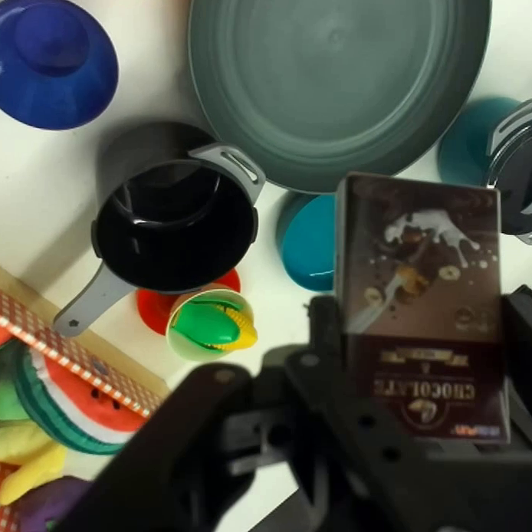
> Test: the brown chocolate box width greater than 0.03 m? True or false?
True.
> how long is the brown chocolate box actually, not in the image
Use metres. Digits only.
0.069
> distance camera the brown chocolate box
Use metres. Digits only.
0.155
